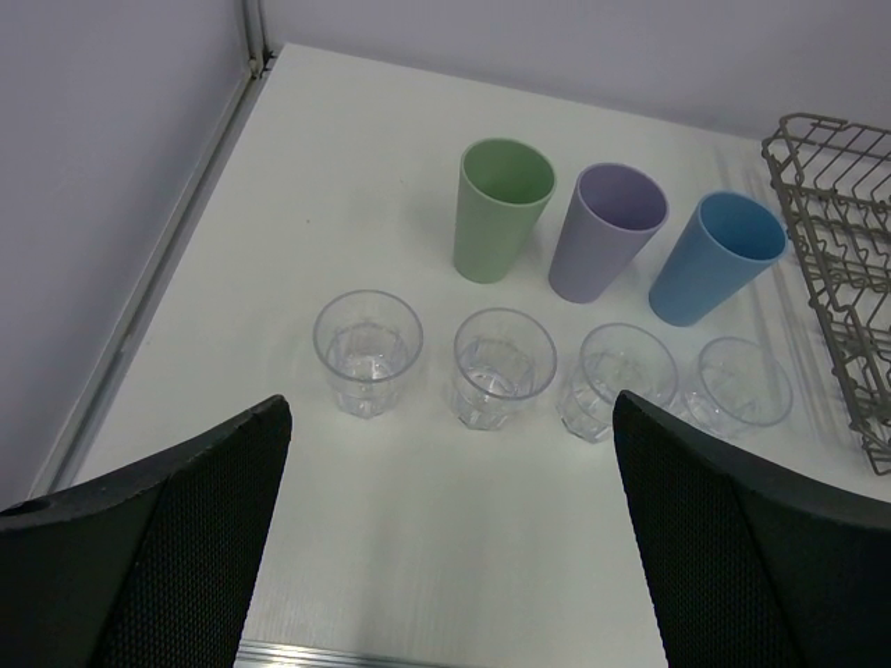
An arrow in the image starts at the blue tumbler at pixel column 728, row 228 and ends at the mint green cup. Ignoring vertical movement, which way does it point, left or right?
left
If we want the blue tumbler at pixel column 728, row 228 and the mint green cup less likely to touch, which way should the blue tumbler at pixel column 728, row 228 be nudged sideways in the picture, right or left?
right
